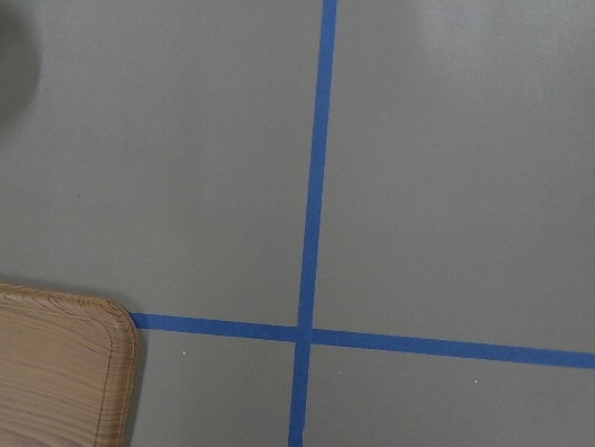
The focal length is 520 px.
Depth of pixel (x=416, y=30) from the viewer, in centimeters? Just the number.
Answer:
37.1
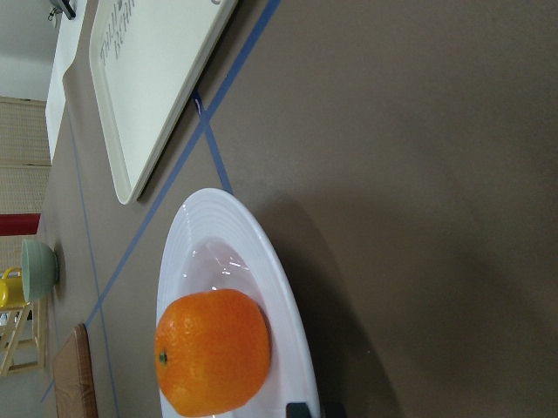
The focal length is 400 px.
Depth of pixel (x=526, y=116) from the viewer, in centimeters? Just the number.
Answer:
13.6
